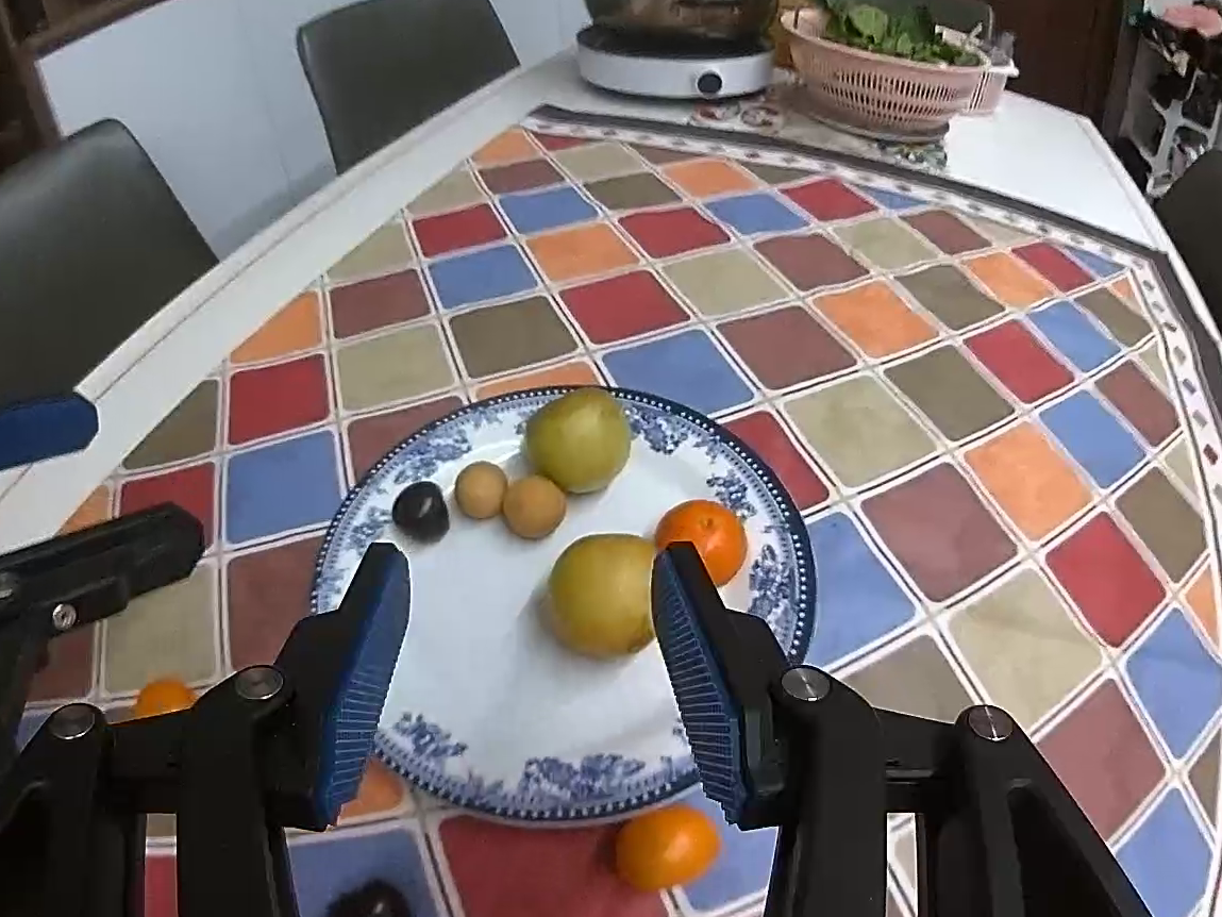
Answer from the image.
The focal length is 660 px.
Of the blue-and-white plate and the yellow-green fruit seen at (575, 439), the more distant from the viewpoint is the yellow-green fruit.
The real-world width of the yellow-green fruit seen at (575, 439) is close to 47 mm.
